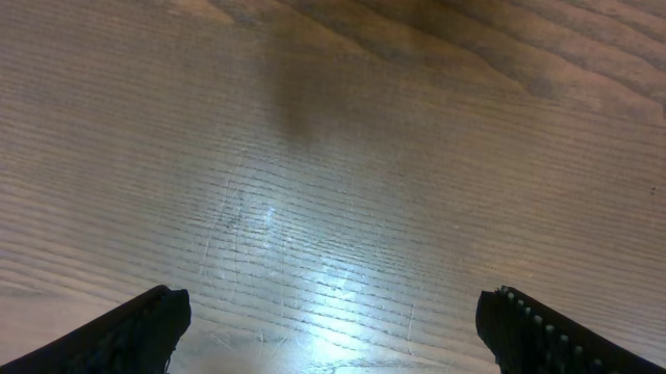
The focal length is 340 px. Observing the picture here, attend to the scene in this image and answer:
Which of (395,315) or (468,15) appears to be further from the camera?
(395,315)

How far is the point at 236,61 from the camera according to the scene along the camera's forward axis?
7.06 inches

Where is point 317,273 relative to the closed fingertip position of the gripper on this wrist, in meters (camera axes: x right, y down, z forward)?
(-0.010, 0.019, 0.114)

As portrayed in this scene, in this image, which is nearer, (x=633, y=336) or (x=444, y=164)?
(x=444, y=164)

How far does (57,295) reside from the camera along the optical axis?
211 mm

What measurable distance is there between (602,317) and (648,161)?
0.103 meters

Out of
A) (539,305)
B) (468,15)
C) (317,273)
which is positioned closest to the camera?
(539,305)

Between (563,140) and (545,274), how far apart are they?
0.084 m

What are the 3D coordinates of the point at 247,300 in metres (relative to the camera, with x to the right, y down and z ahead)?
(-0.056, 0.072, 0.213)

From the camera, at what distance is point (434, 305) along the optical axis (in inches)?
8.46

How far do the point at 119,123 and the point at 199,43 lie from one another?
64 millimetres

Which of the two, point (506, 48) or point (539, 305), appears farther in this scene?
point (506, 48)

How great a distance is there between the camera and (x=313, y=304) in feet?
0.702

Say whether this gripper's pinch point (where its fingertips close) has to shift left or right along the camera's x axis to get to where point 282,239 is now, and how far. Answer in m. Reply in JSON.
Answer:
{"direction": "left", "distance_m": 0.031}

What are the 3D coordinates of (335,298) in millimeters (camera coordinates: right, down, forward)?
(0, 70, 213)

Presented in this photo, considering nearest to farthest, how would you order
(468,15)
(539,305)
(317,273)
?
(539,305) < (468,15) < (317,273)

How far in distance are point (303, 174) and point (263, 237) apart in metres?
0.046

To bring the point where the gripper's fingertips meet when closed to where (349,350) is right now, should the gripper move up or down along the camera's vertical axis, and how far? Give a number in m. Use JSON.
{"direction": "down", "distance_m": 0.074}

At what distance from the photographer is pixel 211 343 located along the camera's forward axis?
220 millimetres

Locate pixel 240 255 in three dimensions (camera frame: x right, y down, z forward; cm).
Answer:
(-5.8, 4.1, 20.5)

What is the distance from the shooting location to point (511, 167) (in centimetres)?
19.4

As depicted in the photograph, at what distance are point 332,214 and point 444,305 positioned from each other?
0.094 meters

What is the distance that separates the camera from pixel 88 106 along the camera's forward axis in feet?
0.604

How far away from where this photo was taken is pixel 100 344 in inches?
2.67

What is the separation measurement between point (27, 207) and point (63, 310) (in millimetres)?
69

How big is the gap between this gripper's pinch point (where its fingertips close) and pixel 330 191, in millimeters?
106

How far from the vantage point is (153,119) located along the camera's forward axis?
18.6 cm
